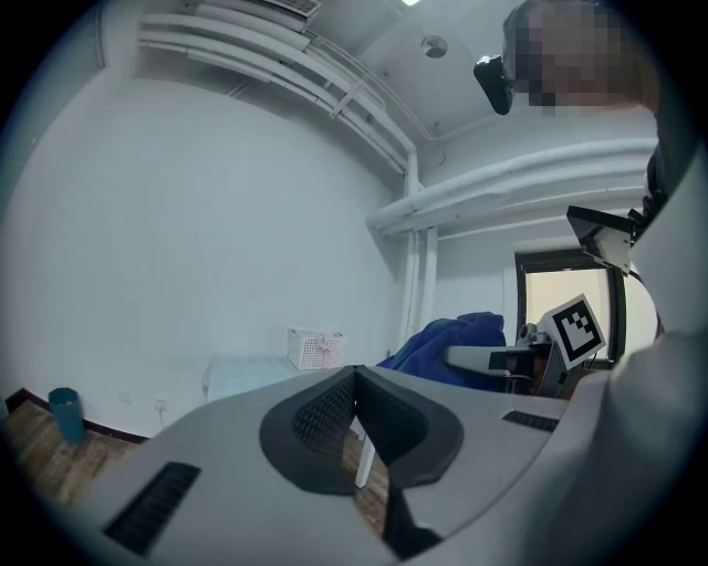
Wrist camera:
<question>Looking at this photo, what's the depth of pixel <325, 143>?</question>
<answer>51.0 inches.</answer>
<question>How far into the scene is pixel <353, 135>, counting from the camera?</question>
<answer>59.7 inches.</answer>
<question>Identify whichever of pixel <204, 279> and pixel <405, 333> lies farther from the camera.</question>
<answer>Pixel <405, 333>.</answer>
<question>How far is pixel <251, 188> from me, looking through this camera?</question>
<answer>36.8 inches.</answer>
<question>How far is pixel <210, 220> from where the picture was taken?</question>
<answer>30.9 inches.</answer>
